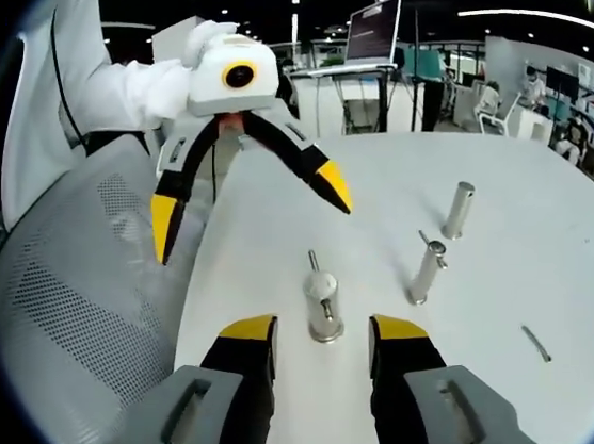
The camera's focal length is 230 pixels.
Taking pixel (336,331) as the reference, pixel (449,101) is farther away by 2527 millimetres.
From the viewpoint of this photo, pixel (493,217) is 223 millimetres away.
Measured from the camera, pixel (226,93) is 152 millimetres away.
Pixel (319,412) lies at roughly 109 millimetres from the camera.
